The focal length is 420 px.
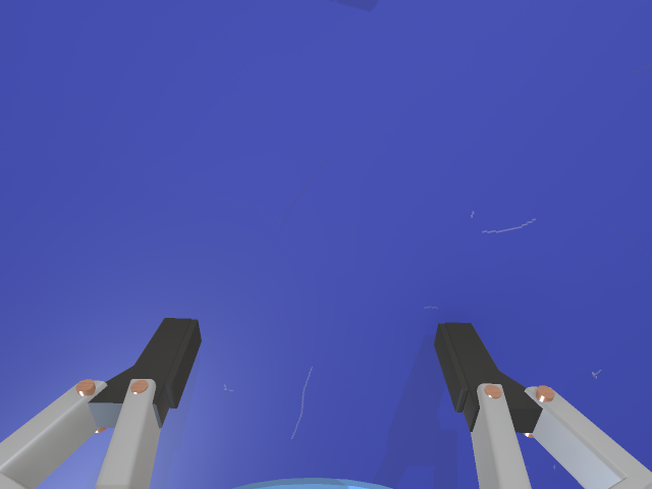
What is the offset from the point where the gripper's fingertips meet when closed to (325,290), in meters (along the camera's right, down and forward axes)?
(0.003, -0.014, 0.004)

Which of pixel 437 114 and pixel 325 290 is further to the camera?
pixel 325 290

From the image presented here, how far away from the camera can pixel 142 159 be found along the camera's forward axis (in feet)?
0.460

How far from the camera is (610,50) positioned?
0.117 meters

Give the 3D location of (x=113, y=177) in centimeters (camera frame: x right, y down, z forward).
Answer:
(-7.3, -2.3, 14.4)

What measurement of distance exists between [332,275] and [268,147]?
5.0cm

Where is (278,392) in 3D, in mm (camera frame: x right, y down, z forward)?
(-20, 62, 174)

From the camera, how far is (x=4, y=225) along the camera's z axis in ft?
0.507

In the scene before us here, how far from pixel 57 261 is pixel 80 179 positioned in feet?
0.119

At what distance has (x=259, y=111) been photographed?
0.131 meters

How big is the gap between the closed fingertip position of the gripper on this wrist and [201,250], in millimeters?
52

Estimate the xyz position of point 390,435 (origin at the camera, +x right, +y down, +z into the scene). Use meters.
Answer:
(0.028, 0.082, 0.178)

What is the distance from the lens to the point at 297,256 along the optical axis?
0.149m

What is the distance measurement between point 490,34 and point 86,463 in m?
0.246

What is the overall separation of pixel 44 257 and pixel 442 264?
5.86 inches

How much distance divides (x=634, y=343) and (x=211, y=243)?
0.158 metres

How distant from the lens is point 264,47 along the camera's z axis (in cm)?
12.4

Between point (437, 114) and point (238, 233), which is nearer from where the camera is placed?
point (437, 114)

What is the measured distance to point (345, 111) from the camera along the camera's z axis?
129mm

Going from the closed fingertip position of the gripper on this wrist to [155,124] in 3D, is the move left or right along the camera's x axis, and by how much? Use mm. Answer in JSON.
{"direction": "left", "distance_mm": 53}

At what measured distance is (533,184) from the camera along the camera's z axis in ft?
0.436

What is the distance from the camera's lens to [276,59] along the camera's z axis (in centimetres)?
12.5

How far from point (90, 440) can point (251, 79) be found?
0.180 meters
